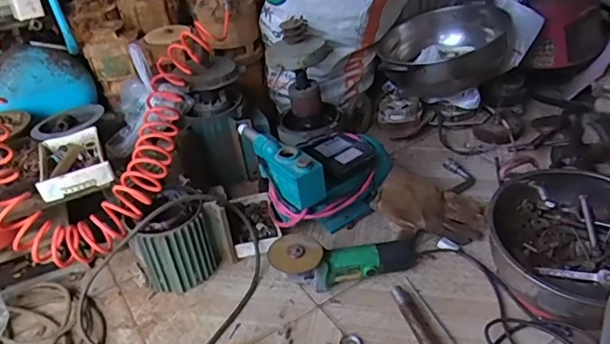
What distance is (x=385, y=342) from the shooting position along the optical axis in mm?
892

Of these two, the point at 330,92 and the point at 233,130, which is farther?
the point at 330,92

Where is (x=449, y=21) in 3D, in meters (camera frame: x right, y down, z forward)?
(0.445, -0.464, 1.567)

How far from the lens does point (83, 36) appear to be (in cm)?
135.2

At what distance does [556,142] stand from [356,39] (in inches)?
23.62

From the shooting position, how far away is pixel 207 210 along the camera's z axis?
1013mm

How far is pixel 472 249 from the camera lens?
1.05 m

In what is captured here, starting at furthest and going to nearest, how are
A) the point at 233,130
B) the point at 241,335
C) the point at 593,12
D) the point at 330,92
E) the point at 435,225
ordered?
the point at 593,12 → the point at 330,92 → the point at 233,130 → the point at 435,225 → the point at 241,335

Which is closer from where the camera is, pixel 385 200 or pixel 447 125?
pixel 385 200

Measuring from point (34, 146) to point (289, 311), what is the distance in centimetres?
62.3

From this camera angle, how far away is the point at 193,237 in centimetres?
98.3

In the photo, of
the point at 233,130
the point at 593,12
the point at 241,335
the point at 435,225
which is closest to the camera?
the point at 241,335

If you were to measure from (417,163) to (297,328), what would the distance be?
0.61 m

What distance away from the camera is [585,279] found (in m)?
0.85

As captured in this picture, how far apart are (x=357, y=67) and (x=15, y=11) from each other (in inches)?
35.61

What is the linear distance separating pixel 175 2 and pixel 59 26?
31.8 centimetres

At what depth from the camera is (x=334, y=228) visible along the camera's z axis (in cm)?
114.2

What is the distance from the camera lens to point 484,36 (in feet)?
4.85

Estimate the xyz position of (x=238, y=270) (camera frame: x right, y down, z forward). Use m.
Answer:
(-0.141, 0.208, 1.072)

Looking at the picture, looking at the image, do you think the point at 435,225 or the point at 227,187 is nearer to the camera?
the point at 435,225

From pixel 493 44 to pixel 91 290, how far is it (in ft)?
3.78

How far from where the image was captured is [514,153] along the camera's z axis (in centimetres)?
133.5

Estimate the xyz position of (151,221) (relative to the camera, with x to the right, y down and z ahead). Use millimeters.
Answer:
(-293, 94, 969)
